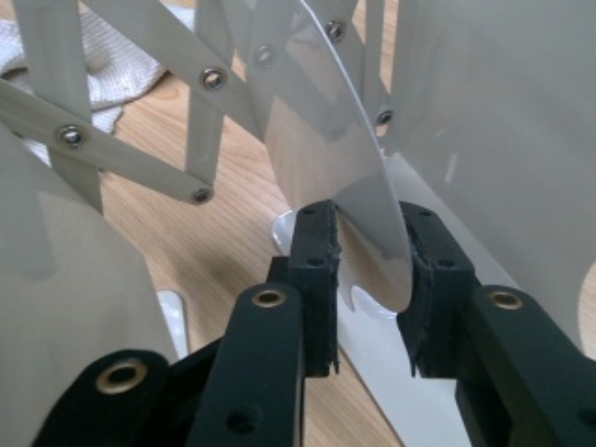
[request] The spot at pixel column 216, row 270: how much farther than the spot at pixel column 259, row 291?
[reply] 5.4 in
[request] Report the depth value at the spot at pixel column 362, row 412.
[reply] 6.6 in
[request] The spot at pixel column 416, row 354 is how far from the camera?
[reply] 3.1 in
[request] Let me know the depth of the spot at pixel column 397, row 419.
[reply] 6.4 in
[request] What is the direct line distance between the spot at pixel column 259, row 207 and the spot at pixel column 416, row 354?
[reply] 6.2 in
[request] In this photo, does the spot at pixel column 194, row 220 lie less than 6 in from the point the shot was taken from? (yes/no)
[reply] No
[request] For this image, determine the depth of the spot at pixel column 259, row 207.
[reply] 8.8 in
